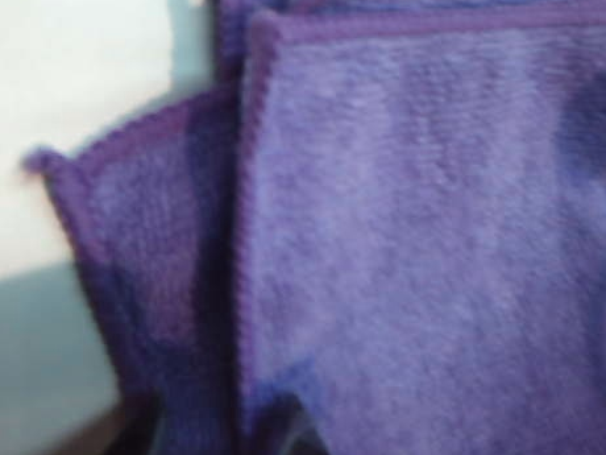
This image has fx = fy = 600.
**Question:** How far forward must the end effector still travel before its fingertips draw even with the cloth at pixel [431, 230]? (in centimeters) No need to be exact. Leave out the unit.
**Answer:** 5

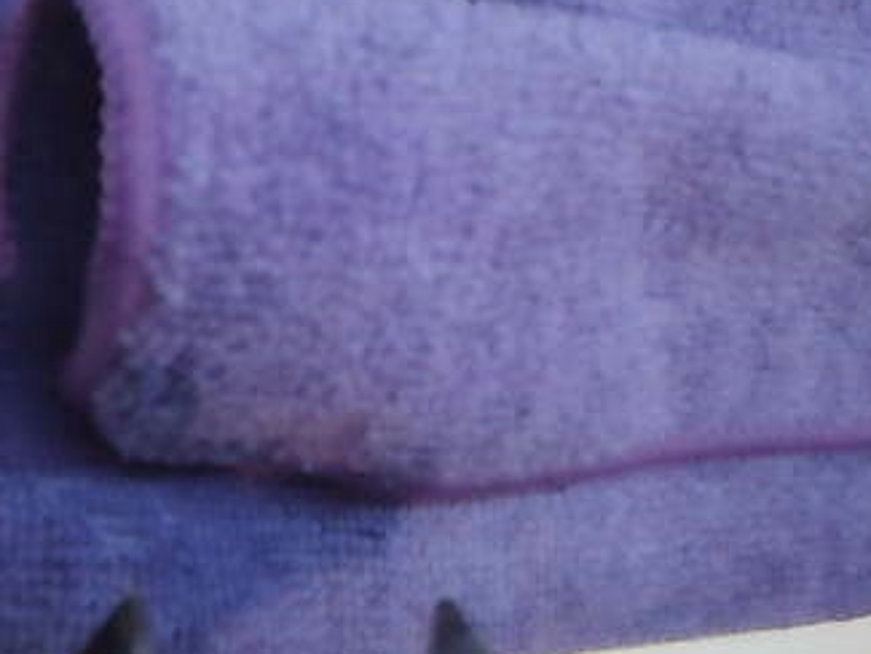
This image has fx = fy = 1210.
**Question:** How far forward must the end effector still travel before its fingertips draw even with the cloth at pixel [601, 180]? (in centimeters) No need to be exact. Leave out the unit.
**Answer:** 6

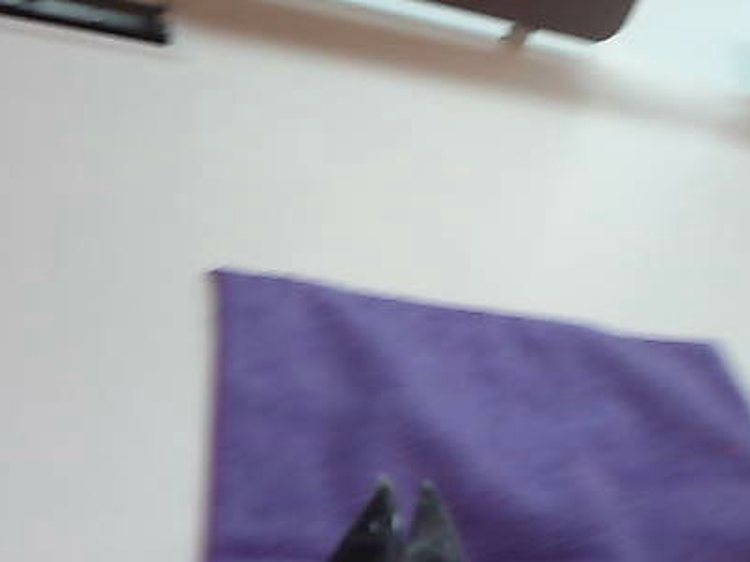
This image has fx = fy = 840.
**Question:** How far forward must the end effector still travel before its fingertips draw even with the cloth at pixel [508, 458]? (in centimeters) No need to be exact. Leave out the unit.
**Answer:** 20

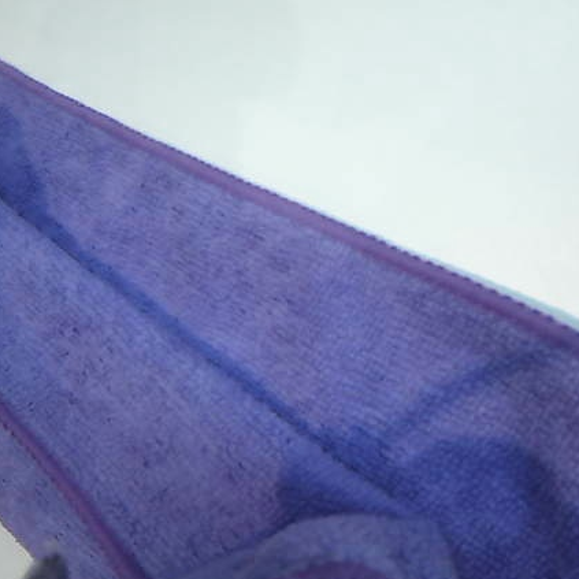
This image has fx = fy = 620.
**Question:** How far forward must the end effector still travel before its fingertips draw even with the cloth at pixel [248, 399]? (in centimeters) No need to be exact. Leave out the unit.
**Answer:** 7

